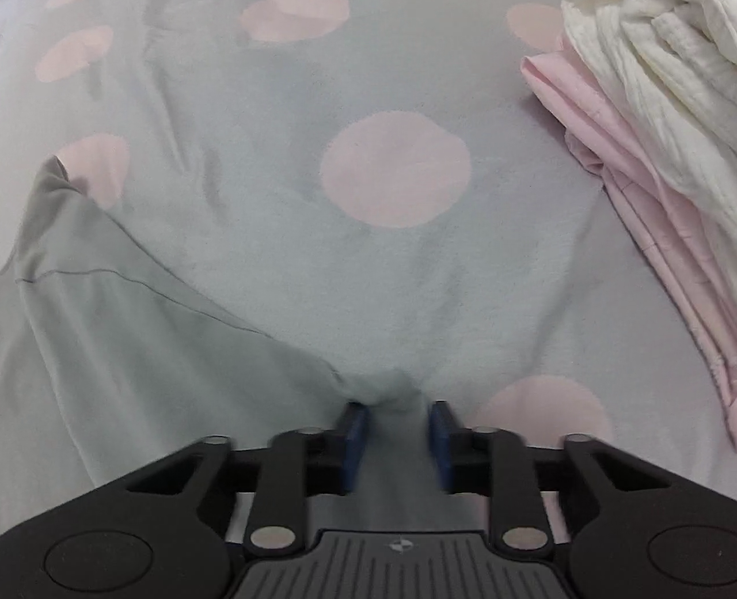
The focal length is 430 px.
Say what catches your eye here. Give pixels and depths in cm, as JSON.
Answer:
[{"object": "bed", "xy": [398, 283], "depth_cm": 17.2}]

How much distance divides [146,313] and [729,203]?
0.239m

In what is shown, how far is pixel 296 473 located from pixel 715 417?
0.199 m

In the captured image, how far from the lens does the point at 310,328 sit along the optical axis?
0.166 meters

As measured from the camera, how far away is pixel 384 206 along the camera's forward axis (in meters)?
0.183

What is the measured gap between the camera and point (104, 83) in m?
0.210

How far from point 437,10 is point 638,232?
18.8 cm

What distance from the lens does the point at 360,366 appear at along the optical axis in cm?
16.1

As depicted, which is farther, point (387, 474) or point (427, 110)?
point (427, 110)

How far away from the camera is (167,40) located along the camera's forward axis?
222mm

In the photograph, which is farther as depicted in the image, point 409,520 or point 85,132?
point 85,132

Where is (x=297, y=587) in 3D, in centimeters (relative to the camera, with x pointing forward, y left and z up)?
(4.9, 1.0, -3.9)

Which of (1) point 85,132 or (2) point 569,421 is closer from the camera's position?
(2) point 569,421

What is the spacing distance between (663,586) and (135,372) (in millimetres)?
169

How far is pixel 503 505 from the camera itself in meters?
0.067

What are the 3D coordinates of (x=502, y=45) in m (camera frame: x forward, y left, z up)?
(0.222, -0.080, 0.157)

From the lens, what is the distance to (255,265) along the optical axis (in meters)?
0.173

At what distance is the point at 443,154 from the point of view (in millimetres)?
192
